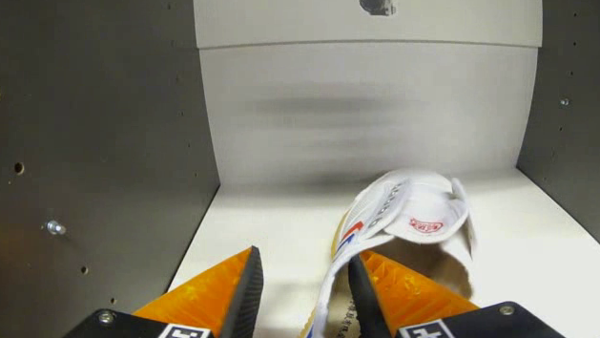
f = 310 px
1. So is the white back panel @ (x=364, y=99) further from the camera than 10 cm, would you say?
Yes
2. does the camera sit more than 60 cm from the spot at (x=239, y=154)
No
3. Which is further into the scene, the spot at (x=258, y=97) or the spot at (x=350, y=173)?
The spot at (x=350, y=173)
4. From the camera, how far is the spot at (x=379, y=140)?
26.8 cm
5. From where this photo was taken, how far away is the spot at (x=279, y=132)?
26.7 cm
